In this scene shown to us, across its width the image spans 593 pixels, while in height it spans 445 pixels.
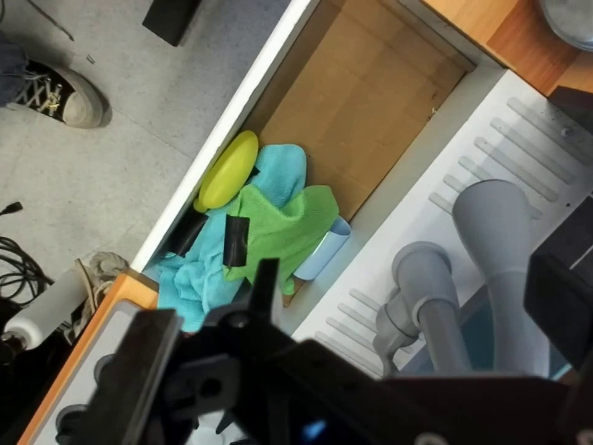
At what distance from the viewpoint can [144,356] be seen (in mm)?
99

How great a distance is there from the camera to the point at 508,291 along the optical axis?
0.612 ft

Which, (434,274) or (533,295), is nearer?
(533,295)

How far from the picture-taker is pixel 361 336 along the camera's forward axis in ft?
1.394

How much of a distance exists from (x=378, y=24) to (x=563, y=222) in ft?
0.775

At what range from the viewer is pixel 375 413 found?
7.3 cm

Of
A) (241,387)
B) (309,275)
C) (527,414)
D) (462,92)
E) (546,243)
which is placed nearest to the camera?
(527,414)

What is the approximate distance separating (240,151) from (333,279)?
0.149 metres

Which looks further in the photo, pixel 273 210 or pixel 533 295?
pixel 273 210

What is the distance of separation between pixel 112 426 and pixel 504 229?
18.2cm

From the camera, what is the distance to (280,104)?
446mm

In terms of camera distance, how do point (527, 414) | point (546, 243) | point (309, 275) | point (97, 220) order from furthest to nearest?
1. point (97, 220)
2. point (309, 275)
3. point (546, 243)
4. point (527, 414)

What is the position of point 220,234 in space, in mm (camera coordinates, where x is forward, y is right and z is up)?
(429, -70, -11)

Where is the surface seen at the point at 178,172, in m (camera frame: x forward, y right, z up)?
(1.032, -0.262, 0.112)

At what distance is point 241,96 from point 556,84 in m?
0.242

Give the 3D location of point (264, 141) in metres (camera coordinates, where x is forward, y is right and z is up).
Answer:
(0.459, -0.032, 0.082)

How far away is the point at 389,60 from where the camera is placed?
0.423 metres

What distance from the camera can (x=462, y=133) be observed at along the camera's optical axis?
346mm

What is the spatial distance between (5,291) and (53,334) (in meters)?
0.177

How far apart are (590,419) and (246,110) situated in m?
0.370

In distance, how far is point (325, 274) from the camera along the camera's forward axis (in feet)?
1.484

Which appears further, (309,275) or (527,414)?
(309,275)

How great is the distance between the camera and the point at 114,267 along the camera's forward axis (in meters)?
1.091
